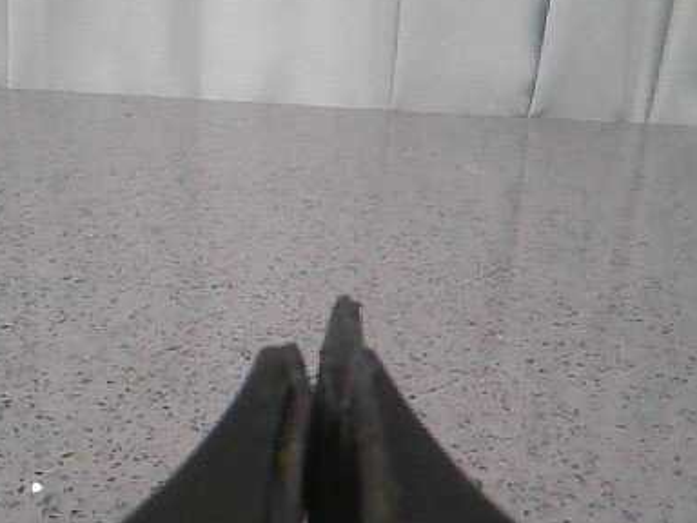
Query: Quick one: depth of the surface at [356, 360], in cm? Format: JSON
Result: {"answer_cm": 11.6}
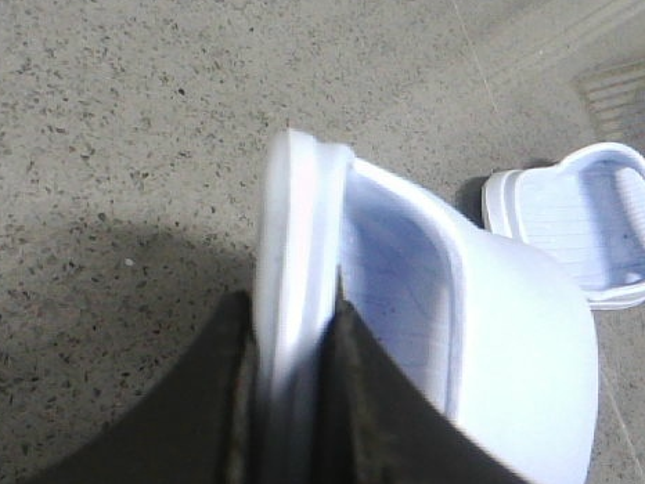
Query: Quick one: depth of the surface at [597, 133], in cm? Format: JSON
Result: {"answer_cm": 57.1}
